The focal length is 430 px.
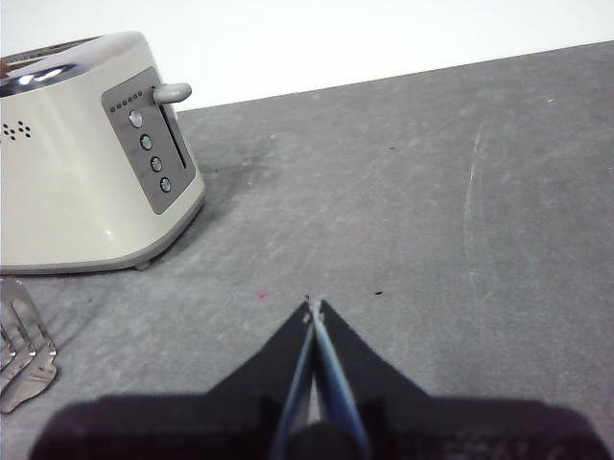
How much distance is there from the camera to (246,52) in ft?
2.419

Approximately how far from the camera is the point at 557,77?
567 millimetres

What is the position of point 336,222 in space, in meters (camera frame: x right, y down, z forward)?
(0.020, -0.005, 0.395)

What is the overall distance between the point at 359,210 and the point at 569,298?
0.188 metres

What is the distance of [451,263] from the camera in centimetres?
31.8

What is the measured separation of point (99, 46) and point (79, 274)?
0.679 ft

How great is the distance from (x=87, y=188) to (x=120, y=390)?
6.13 inches

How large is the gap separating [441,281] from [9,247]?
37.5cm

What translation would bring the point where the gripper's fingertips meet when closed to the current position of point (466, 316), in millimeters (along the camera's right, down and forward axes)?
(95, 26, 151)

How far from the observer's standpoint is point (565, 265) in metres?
0.291

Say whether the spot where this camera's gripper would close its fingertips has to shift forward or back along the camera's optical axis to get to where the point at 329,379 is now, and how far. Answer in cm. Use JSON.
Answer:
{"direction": "back", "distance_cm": 2.5}

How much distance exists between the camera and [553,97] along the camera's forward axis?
0.516 m

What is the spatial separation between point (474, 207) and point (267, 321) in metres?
0.198

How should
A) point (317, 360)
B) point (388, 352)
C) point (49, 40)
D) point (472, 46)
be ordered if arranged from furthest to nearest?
point (49, 40), point (472, 46), point (388, 352), point (317, 360)

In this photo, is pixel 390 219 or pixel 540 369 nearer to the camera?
pixel 540 369

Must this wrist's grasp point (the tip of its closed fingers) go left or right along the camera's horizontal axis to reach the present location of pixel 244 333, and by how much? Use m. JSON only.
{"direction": "left", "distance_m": 0.050}

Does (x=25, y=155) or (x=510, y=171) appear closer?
(x=25, y=155)

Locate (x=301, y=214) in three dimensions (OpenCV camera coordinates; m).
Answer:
(-0.013, -0.014, 0.419)

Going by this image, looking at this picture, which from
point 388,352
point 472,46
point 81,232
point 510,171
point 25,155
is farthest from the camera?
point 472,46

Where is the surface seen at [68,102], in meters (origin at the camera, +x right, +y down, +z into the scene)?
(-0.174, -0.090, 0.308)

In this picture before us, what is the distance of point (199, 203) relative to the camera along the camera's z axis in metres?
0.444

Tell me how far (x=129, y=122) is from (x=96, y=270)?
0.140 metres

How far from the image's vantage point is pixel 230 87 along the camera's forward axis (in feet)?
2.556

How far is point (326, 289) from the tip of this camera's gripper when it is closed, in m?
0.200

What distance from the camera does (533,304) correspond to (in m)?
0.270

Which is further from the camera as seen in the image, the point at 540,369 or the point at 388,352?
the point at 388,352

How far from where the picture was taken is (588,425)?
0.181 ft
